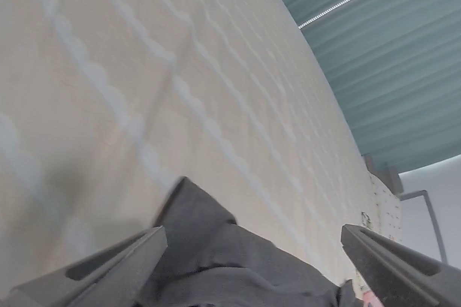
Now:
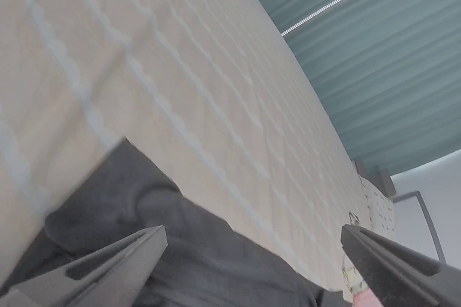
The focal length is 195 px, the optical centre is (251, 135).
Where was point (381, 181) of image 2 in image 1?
[389, 178]
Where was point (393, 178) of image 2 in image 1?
[401, 176]
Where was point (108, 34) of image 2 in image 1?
[149, 50]
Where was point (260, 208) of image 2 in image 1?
[296, 222]
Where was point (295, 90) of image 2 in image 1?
[316, 90]
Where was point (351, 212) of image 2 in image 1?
[363, 211]
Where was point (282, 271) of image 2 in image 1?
[313, 279]
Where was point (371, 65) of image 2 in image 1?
[387, 62]
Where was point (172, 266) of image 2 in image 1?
[235, 293]
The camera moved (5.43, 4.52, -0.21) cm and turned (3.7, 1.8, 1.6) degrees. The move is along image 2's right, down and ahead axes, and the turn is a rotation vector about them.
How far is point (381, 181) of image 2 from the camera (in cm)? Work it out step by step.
Same point in image 1: (389, 178)
Lens distortion: too large to triangulate
Estimated depth ≈ 169.1 cm
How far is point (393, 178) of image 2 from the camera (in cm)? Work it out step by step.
Same point in image 1: (401, 176)
Lens distortion: too large to triangulate
Estimated depth ≈ 175.2 cm
